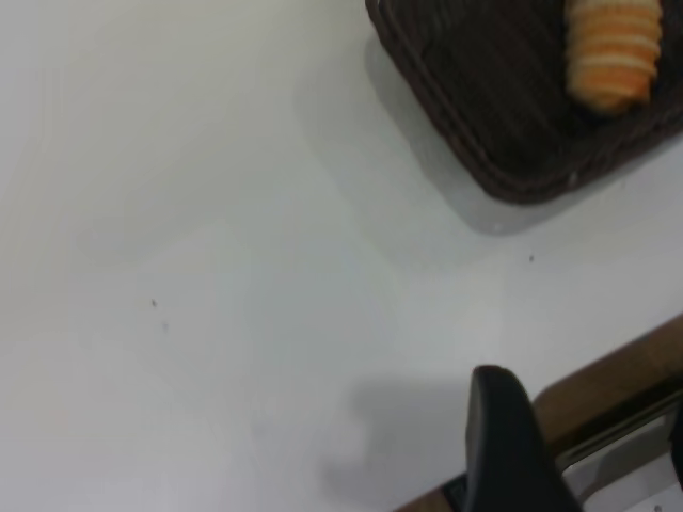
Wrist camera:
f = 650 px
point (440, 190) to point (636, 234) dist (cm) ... 14.7
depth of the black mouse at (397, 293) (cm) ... not found
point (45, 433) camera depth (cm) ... 52.3
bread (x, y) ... (613, 48)
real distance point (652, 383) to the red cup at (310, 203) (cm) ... red cup not found
